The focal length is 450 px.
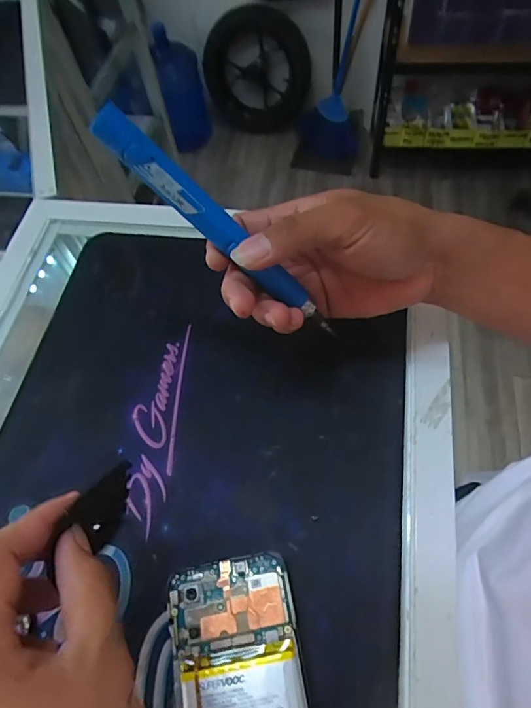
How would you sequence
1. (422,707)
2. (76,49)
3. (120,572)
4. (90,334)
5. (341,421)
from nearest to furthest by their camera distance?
1. (422,707)
2. (120,572)
3. (341,421)
4. (90,334)
5. (76,49)

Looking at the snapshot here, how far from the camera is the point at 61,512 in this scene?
20.6cm

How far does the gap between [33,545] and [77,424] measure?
6.31 inches

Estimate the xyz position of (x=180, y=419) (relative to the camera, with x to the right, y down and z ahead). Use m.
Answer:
(-0.063, 0.049, 0.333)

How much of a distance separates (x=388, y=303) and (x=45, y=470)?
0.270 m

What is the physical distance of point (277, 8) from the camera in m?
1.460

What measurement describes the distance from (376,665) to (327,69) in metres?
1.741

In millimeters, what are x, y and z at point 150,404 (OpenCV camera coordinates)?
(-87, 38, 342)

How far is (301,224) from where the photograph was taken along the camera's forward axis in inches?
9.80

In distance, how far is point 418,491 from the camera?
0.300m

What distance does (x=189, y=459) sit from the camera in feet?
1.052

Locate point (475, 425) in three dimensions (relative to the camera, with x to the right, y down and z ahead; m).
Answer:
(0.658, 0.225, 1.417)

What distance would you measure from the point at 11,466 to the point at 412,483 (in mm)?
286

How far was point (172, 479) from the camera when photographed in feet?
1.030

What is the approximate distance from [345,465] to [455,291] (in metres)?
0.138

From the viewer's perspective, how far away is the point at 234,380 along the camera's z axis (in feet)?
1.131

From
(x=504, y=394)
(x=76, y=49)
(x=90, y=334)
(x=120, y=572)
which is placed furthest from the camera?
(x=76, y=49)

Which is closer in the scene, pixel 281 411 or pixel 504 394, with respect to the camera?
pixel 281 411

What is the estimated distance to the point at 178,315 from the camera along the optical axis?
1.240ft

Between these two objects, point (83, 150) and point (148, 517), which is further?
point (83, 150)

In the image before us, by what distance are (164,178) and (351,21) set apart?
141.6 centimetres

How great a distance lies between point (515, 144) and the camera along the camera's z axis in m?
1.799

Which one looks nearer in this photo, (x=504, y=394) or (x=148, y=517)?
(x=148, y=517)
